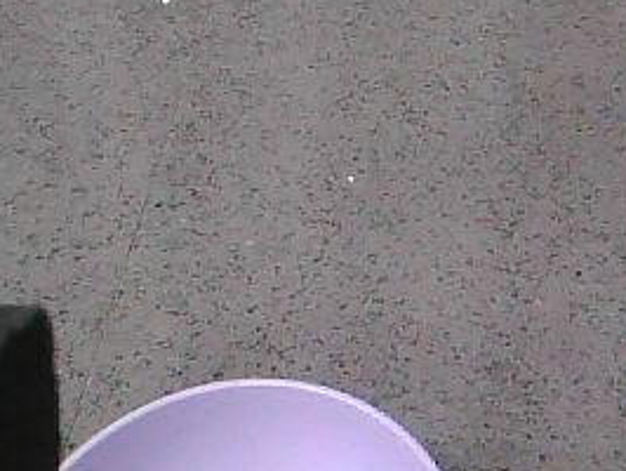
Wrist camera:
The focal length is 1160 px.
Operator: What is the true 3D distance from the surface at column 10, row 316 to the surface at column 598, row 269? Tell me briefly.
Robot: approx 16.5 inches
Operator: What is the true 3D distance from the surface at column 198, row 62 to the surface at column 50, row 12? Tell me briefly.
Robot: approx 3.8 inches
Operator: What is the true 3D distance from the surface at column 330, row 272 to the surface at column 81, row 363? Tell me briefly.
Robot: approx 4.2 inches
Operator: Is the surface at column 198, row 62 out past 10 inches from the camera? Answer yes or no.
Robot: Yes
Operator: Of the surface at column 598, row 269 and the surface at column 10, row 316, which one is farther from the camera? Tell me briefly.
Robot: My answer is the surface at column 598, row 269.
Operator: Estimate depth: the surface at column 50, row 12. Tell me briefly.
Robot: Roughly 25.9 inches.
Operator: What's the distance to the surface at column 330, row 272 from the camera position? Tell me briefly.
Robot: 20.1 inches.
